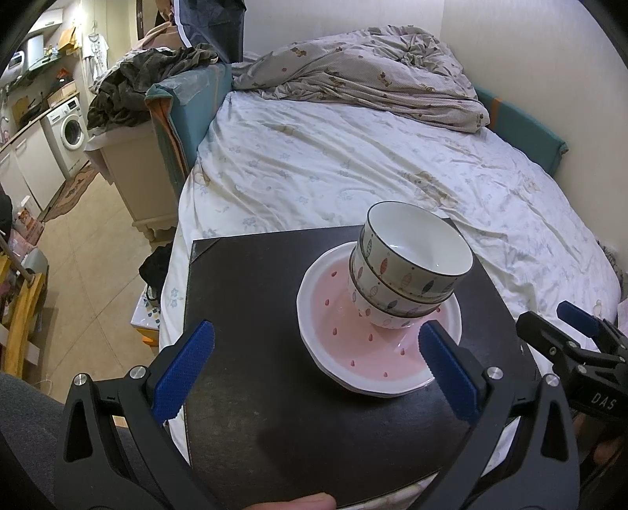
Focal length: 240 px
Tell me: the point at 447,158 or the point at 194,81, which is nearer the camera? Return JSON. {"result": "point at 194,81"}
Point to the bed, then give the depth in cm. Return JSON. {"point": [353, 164], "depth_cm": 53.2}
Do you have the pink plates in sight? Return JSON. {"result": true}
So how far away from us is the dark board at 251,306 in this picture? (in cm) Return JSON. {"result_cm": 29.2}
